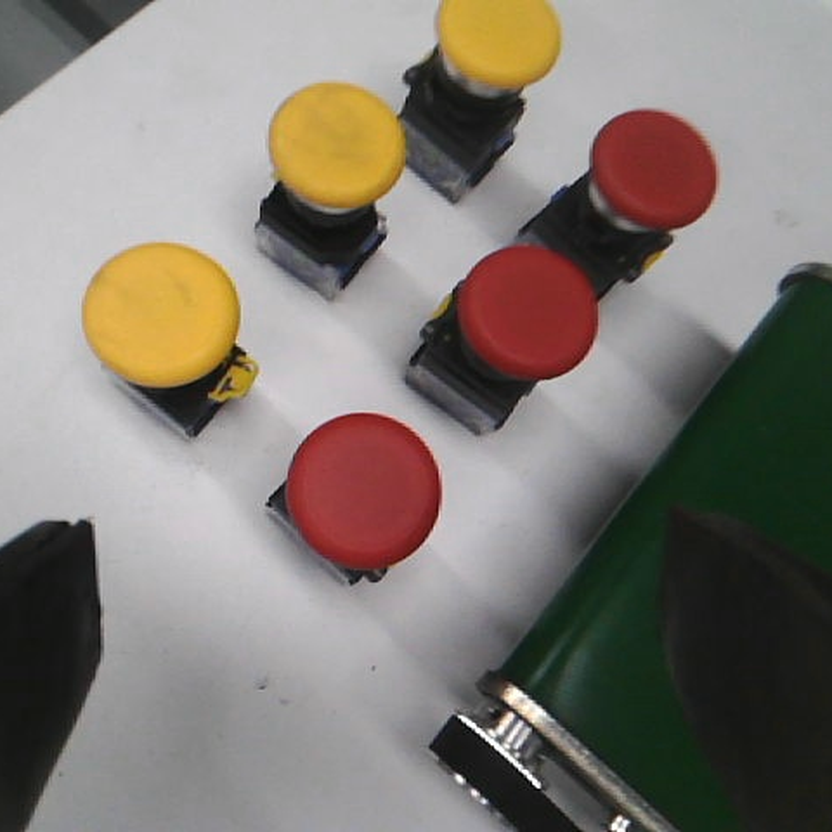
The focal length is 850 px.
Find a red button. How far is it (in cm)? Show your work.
Pixel: (364, 475)
Edge pixels: (309, 435), (418, 545)
Apparent size = sqrt((418 - 309)**2 + (545 - 435)**2) = 155 px
Actual size ~ 3.8 cm
Distance = focal length * actual size / apparent size = 850 * 3.8 / 155 = 20.8 cm
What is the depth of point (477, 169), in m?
0.295
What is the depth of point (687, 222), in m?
0.245
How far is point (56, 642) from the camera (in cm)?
9.0
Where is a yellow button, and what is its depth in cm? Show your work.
Pixel: (337, 139)
Edge pixels: (269, 145), (404, 145)
Apparent size = 404 - 269 = 135 px
Actual size ~ 3.7 cm
Distance = focal length * actual size / apparent size = 850 * 3.7 / 135 = 23.3 cm
